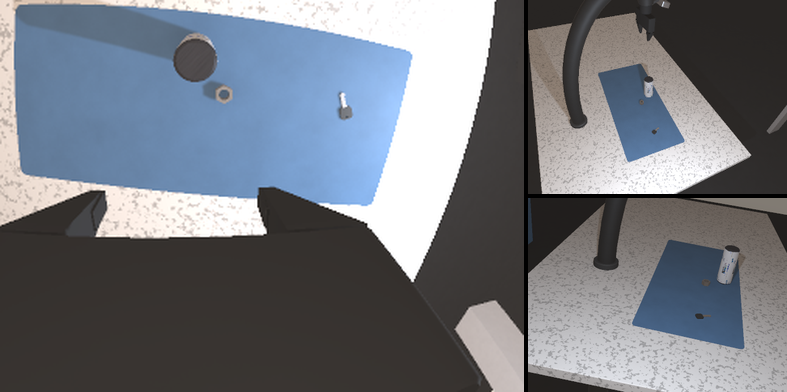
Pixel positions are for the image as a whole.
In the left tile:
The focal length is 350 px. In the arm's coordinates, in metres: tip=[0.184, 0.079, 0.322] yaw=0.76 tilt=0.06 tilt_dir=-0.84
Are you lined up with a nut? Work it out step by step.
Nut: pixel (227, 98)
Going straight down, the gripper lands at: (193, 80)
Offset right in the image ≈ 0.051 m
Offset up in the image ≈ -0.052 m
Image right, in the arm's axes = (cos(yaw), sin(yaw)) = (cos(0.76), sin(0.76)) = (0.725, 0.689)
Image up, in the arm's axes = (-sin(yaw), cos(yaw)) = (-0.689, 0.725)
Move = offset right * image right + offset up * image up = 0.051 * (0.725, 0.689) + (-0.052) * (-0.689, 0.725) = (0.073, -0.003) m
Target = tip + move = (0.184, 0.079) + (0.073, -0.003) = (0.257, 0.076) m
Distance to move = sqrt(0.073^2 + (-0.003)^2) = 0.073 m
Lined up (within 0.02 m)? 0.073 >= 0.02, so no
